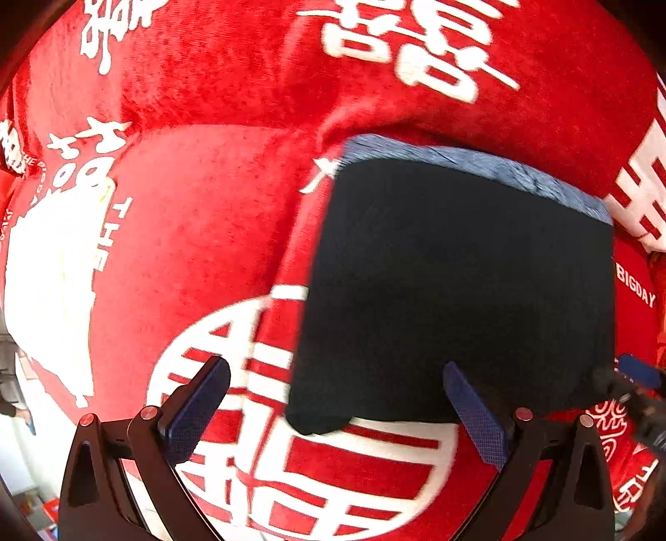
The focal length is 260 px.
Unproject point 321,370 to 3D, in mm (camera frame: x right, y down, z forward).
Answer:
(-8, 52, 149)

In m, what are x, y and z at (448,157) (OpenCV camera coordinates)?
(0.099, -0.109, 0.187)

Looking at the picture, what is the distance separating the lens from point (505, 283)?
0.503ft

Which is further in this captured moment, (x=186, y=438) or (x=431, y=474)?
(x=431, y=474)

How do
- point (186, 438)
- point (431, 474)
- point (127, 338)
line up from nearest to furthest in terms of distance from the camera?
point (186, 438) → point (431, 474) → point (127, 338)

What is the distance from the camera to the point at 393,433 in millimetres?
141

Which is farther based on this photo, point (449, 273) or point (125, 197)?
point (125, 197)

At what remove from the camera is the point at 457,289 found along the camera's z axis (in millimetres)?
155

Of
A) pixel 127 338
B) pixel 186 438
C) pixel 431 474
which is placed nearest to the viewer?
pixel 186 438

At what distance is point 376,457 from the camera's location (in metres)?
0.139

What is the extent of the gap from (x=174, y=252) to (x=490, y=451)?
26.5 cm

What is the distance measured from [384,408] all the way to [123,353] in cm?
23.7

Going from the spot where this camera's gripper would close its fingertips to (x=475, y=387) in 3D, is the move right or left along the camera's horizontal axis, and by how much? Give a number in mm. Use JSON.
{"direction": "right", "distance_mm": 55}

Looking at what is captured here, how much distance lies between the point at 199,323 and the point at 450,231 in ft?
0.687

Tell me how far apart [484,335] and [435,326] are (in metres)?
0.036

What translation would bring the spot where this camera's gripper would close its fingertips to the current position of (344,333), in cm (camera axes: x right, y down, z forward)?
(0.6, -0.4, 2.3)

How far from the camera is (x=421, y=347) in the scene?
5.73 inches

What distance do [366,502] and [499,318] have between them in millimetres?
158

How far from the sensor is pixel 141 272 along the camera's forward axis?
0.201 m

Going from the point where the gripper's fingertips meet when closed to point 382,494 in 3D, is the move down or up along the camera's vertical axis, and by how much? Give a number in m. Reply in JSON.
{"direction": "down", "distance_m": 0.111}

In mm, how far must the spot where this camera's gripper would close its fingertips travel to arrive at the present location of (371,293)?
47

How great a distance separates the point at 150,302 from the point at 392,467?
0.241m

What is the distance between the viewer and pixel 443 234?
16.8cm

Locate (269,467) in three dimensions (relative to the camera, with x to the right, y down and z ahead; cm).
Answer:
(-4.7, 13.1, 14.5)

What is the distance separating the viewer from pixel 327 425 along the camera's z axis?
143 mm

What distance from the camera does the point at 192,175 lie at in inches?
9.02

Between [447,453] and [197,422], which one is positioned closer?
[197,422]
